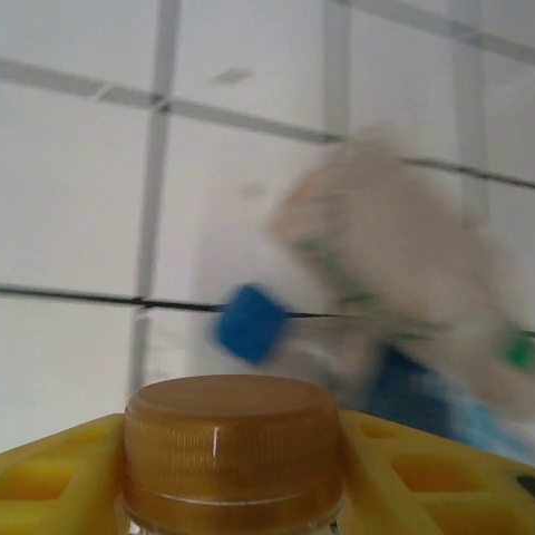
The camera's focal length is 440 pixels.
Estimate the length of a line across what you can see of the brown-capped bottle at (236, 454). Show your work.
Physical span ~ 3.9 cm
Endpoints: (125, 454), (340, 454)
Span in the image = 340 - 125 = 215 px
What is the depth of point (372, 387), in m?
0.17
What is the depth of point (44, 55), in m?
0.21
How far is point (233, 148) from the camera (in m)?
0.23
